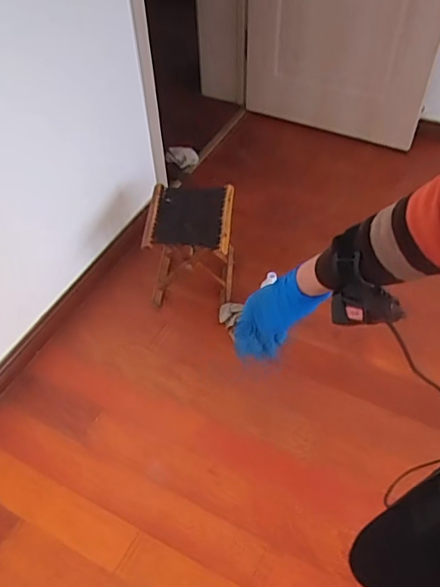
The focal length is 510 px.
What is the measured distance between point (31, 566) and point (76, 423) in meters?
0.409

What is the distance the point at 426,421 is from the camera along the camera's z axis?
5.019ft

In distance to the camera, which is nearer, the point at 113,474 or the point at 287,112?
the point at 113,474

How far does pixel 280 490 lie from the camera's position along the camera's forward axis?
53.47 inches

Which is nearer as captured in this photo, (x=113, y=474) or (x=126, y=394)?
(x=113, y=474)

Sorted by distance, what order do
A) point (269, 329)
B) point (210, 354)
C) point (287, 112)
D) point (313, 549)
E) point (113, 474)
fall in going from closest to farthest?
point (269, 329) → point (313, 549) → point (113, 474) → point (210, 354) → point (287, 112)

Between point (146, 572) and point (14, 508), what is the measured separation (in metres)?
0.417

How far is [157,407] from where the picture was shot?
1526mm

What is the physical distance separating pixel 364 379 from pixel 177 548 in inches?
31.88

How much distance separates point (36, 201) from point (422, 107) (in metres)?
1.748

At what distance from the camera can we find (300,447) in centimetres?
145.4

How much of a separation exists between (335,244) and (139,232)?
149.7cm

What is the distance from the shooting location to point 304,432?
4.904 ft

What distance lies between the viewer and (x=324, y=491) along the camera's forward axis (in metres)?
1.355

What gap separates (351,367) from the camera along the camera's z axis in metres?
1.695

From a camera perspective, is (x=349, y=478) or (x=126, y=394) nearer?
(x=349, y=478)

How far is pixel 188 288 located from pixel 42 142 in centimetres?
68.8

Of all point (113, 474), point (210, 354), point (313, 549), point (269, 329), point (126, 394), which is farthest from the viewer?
point (210, 354)

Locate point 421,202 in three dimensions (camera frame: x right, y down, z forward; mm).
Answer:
(180, -77, 480)

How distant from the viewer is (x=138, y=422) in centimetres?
147.8

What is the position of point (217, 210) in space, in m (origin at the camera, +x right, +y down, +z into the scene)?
(-0.011, -0.261, 1.736)

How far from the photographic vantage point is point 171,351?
1.716 m

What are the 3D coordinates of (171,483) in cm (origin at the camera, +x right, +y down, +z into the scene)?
(-13.6, 53.5, 135.4)
